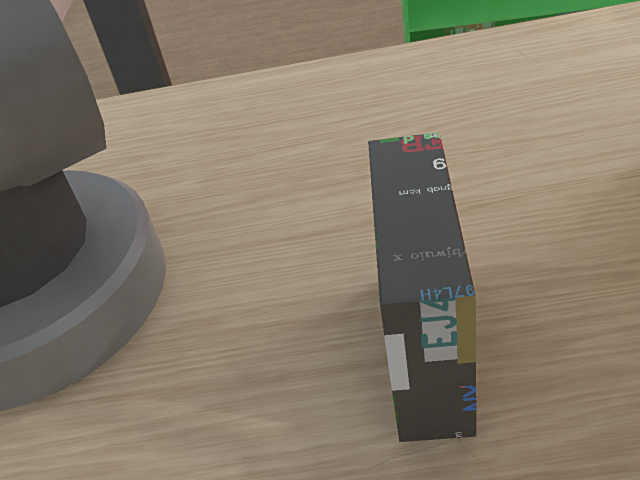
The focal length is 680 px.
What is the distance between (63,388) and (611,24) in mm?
411

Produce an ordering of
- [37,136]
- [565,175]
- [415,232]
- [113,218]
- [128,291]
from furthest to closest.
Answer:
[565,175] > [113,218] > [128,291] > [37,136] > [415,232]

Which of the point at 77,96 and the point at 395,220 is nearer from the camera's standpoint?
the point at 395,220

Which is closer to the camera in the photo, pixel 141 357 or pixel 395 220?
pixel 395 220

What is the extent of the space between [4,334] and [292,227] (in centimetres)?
14.5

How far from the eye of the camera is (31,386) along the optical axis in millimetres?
282

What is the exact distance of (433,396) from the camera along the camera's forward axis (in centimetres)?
23.1

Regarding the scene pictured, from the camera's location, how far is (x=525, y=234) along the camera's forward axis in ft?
1.058

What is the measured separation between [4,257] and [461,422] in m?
0.190

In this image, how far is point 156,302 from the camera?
32.1cm

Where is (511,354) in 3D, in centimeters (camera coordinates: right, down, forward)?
(7.7, 4.6, 27.2)

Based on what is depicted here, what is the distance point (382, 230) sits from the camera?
0.225 m

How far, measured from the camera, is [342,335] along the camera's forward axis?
0.293m

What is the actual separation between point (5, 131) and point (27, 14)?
0.136ft

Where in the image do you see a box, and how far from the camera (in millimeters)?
[424, 289], 202 millimeters

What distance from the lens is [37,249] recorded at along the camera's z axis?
0.286 meters

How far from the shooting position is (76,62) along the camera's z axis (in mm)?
246

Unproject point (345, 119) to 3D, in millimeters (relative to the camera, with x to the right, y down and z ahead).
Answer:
(16, -75, 424)
